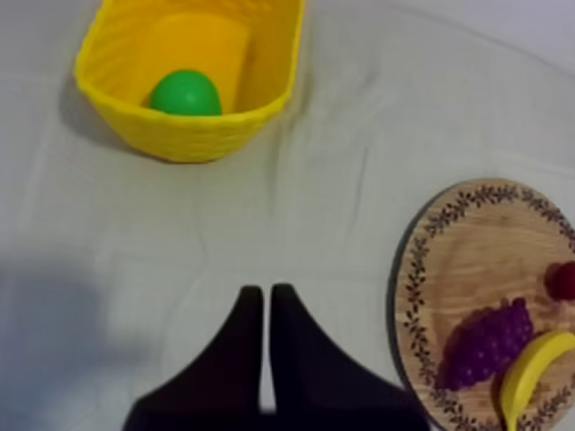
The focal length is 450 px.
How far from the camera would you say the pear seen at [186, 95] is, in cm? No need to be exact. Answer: 41cm
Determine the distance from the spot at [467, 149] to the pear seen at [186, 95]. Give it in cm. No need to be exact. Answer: 36cm
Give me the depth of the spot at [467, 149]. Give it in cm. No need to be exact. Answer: 54cm
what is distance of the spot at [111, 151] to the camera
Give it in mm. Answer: 442mm
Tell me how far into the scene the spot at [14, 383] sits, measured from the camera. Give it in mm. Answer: 348mm
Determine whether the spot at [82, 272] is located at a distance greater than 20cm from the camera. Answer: yes
